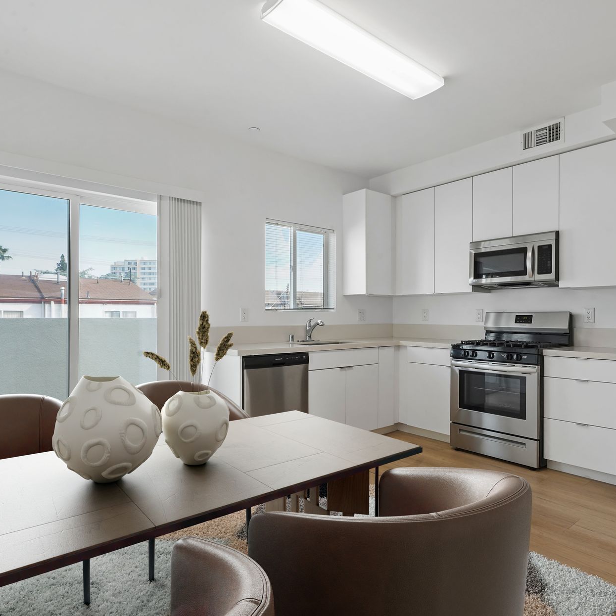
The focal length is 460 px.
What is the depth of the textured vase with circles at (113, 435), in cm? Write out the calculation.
Edges: (53, 431), (162, 431)
Physical size: about 28.0 cm
Size in the image = 162 - 53 = 109 px
Distance from the camera = focal length * physical size / size in the image = 460 * 28.0 / 109 = 118.2 cm
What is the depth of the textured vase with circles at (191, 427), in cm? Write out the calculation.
Edges: (195, 391), (195, 465)
Physical size: about 21.9 cm
Size in the image = 465 - 391 = 74 px
Distance from the camera = focal length * physical size / size in the image = 460 * 21.9 / 74 = 136.1 cm
